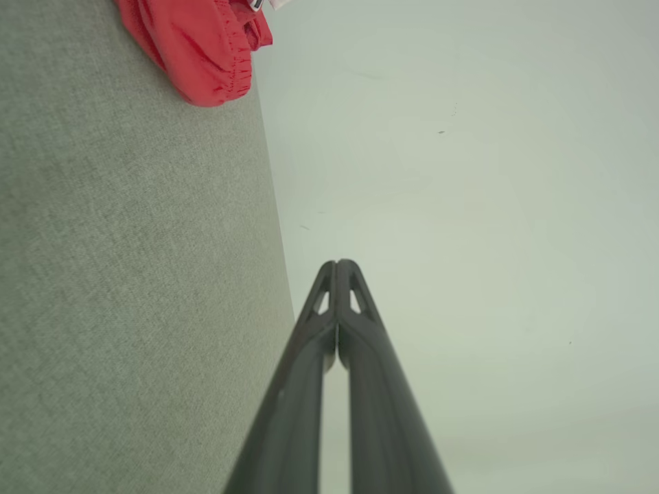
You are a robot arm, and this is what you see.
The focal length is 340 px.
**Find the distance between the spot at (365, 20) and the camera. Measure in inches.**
19.8 inches

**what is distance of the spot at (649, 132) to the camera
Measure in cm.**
49.4 centimetres

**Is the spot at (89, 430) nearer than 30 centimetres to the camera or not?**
Yep

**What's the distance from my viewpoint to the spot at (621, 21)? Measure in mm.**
455 millimetres

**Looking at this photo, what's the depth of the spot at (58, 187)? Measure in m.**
0.148 metres

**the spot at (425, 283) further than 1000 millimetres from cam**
Nope

